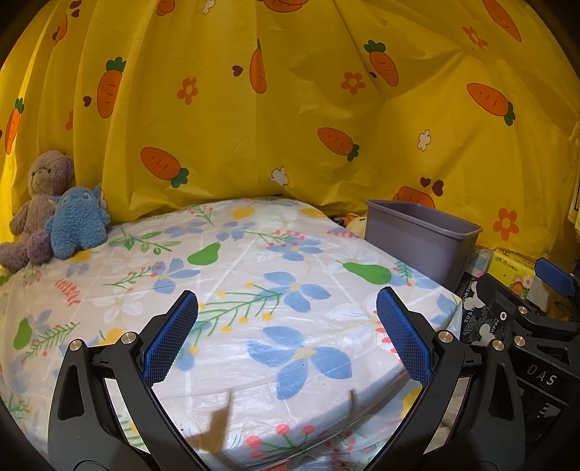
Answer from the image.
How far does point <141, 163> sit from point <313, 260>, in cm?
52.3 cm.
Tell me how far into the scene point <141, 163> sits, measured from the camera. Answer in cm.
49.7 cm.
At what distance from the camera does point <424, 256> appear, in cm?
32.4 cm.
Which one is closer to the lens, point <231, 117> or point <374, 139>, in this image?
Point <231, 117>.
